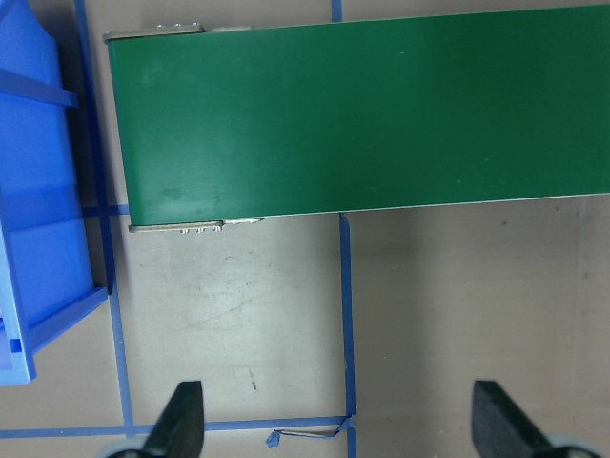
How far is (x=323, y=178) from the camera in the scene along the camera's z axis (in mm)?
369

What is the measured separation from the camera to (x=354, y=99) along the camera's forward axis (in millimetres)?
360

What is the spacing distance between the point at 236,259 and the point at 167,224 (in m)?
0.095

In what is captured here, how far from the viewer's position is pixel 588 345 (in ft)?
1.530

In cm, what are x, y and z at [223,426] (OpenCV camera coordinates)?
(-9.1, 21.1, 47.8)

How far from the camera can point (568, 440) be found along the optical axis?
483 mm

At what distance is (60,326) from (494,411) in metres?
0.356

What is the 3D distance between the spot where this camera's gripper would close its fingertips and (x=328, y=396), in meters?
0.336

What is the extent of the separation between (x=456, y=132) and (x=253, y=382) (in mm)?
320

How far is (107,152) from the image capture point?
43.2cm

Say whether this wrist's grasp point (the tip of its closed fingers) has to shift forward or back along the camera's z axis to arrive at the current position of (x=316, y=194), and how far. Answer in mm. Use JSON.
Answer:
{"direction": "forward", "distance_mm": 210}

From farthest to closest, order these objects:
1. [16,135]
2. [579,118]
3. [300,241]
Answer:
[300,241] → [579,118] → [16,135]

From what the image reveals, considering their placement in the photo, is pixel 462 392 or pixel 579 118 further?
pixel 462 392

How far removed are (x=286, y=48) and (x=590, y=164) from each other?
0.269 m

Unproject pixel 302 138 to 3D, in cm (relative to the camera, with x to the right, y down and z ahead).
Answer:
(-0.4, -7.6, 36.4)

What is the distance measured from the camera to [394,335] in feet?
1.519

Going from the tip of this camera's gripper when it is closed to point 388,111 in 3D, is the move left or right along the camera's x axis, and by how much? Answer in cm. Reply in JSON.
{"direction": "right", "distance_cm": 5.4}

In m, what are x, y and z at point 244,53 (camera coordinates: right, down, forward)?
(-0.050, -0.142, 0.354)

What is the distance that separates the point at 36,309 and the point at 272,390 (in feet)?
0.790

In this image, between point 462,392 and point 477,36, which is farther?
point 462,392

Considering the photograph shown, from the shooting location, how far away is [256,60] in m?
0.355

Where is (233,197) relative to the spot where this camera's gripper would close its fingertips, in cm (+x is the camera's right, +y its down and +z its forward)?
(-7.5, -8.5, 21.1)

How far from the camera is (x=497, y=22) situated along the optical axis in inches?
13.84

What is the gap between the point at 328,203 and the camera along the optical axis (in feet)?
1.217

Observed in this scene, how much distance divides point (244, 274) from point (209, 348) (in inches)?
3.52

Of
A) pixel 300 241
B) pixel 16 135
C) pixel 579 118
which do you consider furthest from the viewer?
pixel 300 241
